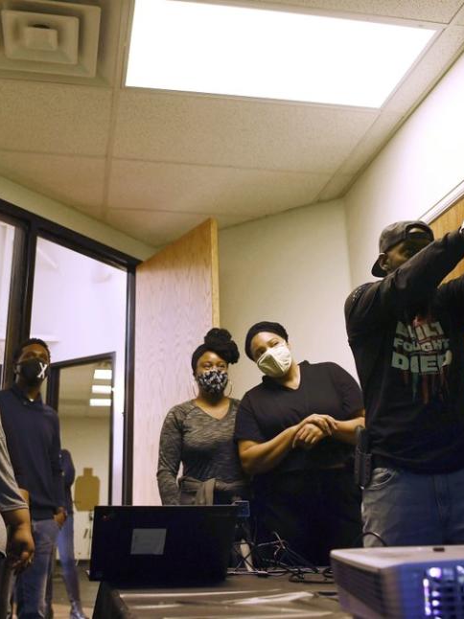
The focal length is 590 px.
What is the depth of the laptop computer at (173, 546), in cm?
122.5
